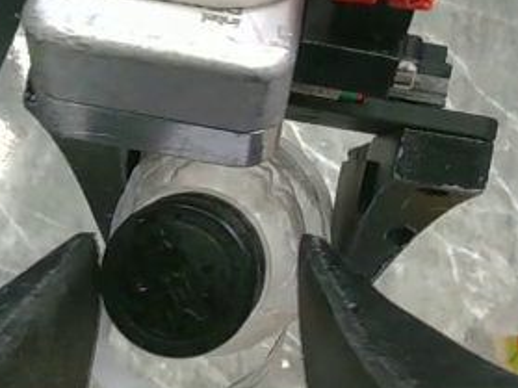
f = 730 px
| the black cap depth value (centimetres) | 14 |
| the black cap_width (centimetres) | 3 |
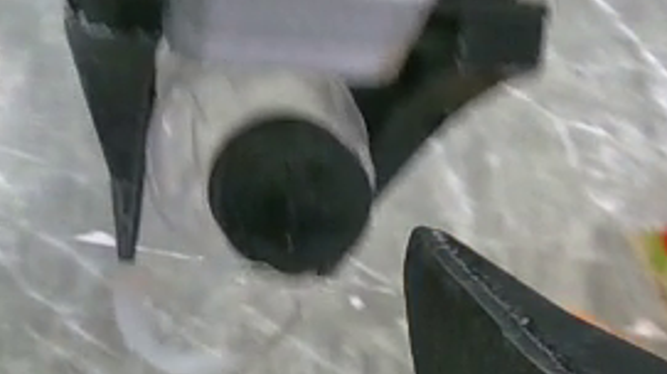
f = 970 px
| the black cap at 289,188 depth value (centimetres) | 18 |
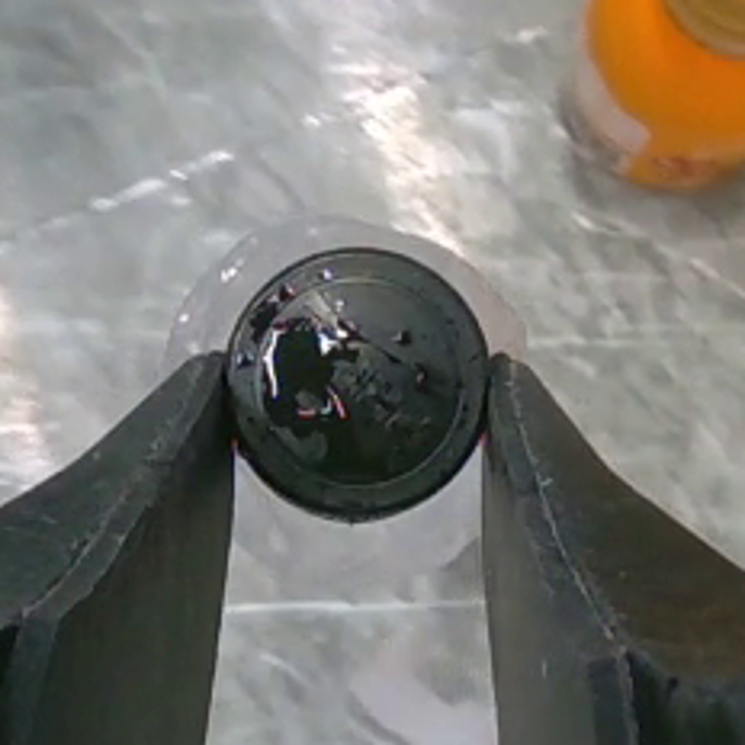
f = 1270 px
| the black cap depth value (centimetres) | 14 |
